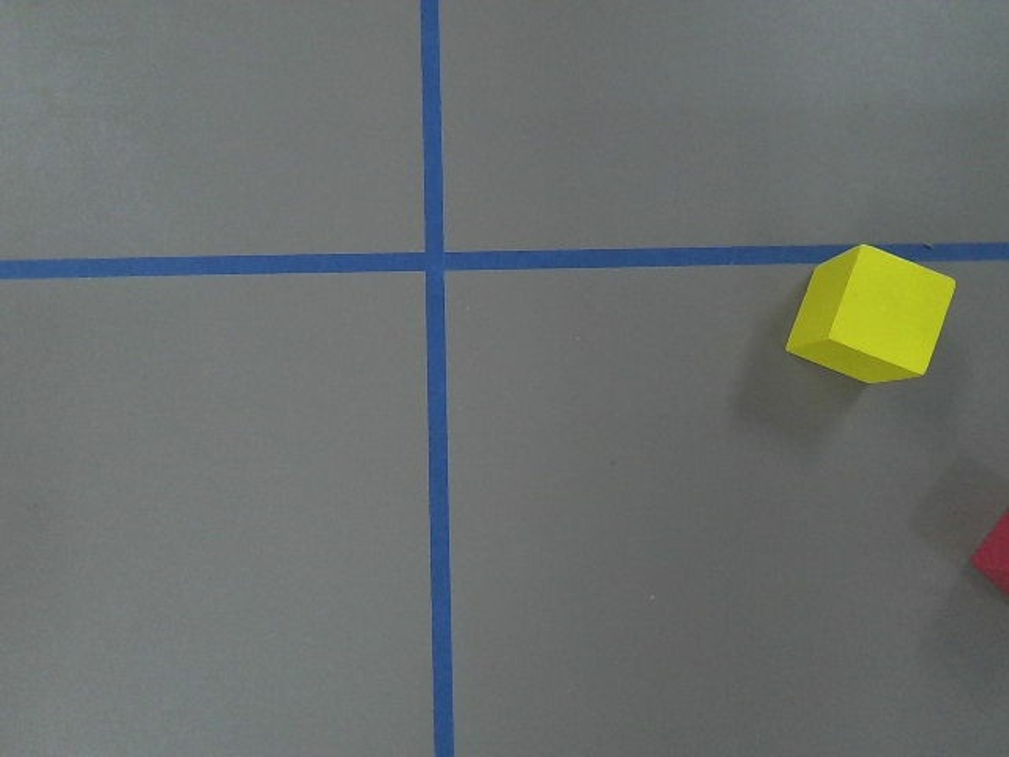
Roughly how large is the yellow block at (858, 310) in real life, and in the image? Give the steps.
Physical size ≈ 6.4 cm
Edge pixels: (808, 291), (936, 340)
Apparent size = √((936 − 808)² + (340 − 291)²) = 137 px
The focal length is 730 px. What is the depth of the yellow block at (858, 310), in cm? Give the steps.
Distance from the camera = focal length × physical size / apparent size = 730 × 6.4 / 137 = 34.1 cm
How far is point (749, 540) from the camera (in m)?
0.385
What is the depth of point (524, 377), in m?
0.386
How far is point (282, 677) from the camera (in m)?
0.375
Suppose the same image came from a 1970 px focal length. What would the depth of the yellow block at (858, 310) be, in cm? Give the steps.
Distance from the camera = focal length × physical size / apparent size = 1970 × 6.4 / 137 = 92.0 cm
